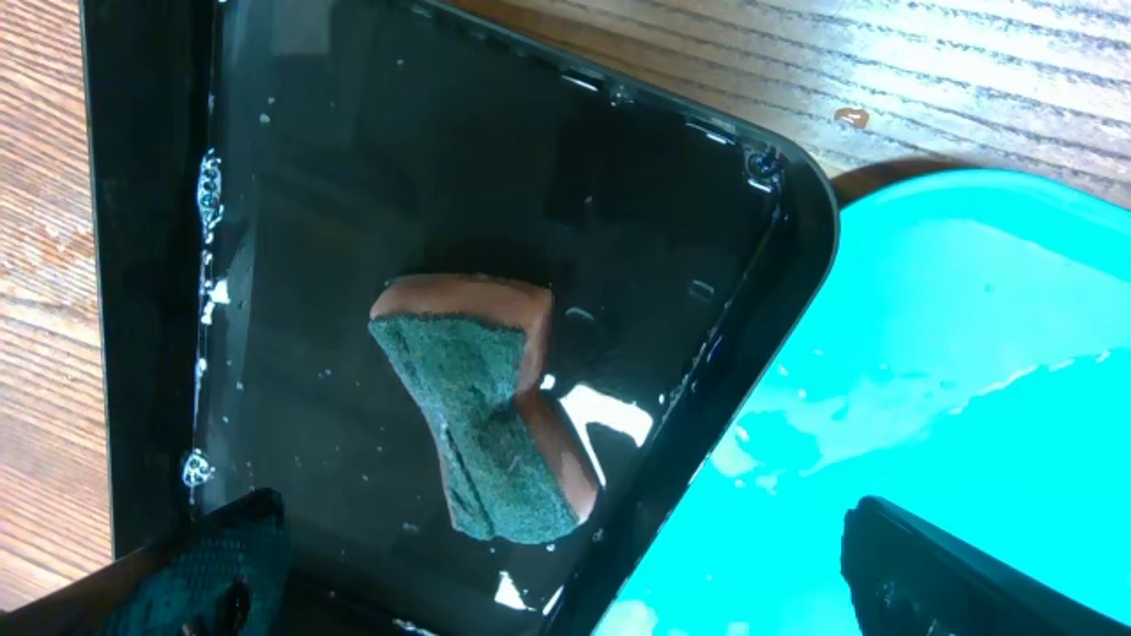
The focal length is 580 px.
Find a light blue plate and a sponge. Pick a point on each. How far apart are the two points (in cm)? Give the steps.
Light blue plate: at (941, 398), depth ≈ 17.2 cm
Sponge: at (456, 325), depth ≈ 16.6 cm
Gap in the image plane ≈ 14.6 cm
Depth gap = 17.2 − 16.6 = 0.6 cm
Total distance = √(gap in the image plane² + depth gap²) = √(14.6² + 0.6²) = 14.6 cm
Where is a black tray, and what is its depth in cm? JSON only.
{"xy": [407, 143], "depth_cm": 17.3}
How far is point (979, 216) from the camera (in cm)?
14.6
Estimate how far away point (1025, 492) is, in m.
0.179
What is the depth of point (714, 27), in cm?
14.6
